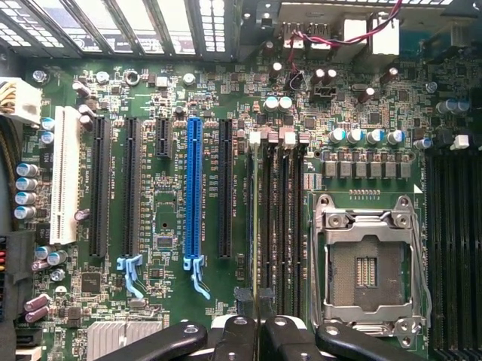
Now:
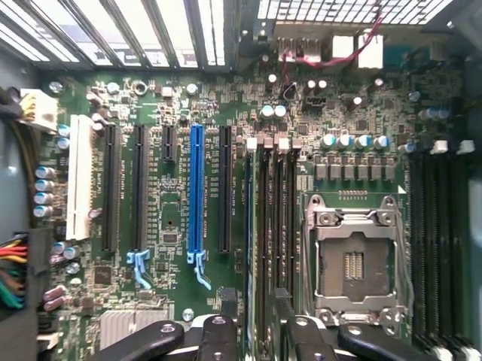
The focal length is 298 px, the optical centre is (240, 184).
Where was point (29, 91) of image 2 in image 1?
[8, 79]
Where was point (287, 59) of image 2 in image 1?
[293, 44]
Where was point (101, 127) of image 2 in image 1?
[88, 120]
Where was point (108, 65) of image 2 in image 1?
[96, 51]
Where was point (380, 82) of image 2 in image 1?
[395, 71]
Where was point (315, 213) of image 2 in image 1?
[323, 214]
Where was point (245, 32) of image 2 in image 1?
[247, 16]
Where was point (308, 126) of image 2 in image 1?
[316, 120]
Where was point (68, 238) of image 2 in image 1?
[52, 242]
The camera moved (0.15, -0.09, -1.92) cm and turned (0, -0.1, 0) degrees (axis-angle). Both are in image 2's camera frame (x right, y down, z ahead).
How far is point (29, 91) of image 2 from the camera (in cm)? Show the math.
In image 1: (8, 79)
Lens distortion: small
With the camera's turn undone = (8, 79) rotated by (0, 0.1, 0) degrees = (9, 79)
Parallax in x = 9 − 29 = -20 px
Pixels from centre = 9 − 240 = -231 px
Depth = (focal length × move right − pixels from centre × move ahead) / parallax = (298 × 0.15 − (-231) × (-1.92)) / (-20) = (44.7 − 443.52) / (-20) = -398.82 / (-20) = 19.9 cm
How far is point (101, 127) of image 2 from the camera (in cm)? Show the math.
In image 1: (88, 120)
Lens distortion: small
With the camera's turn undone = (88, 120) rotated by (0, 0.1, 0) degrees = (89, 120)
Parallax in x = 89 − 101 = -12 px
Pixels from centre = 89 − 240 = -151 px
Depth = (focal length × move right − pixels from centre × move ahead) / parallax = (298 × 0.15 − (-151) × (-1.92)) / (-12) = (44.7 − 289.92) / (-12) = -245.22 / (-12) = 20.4 cm
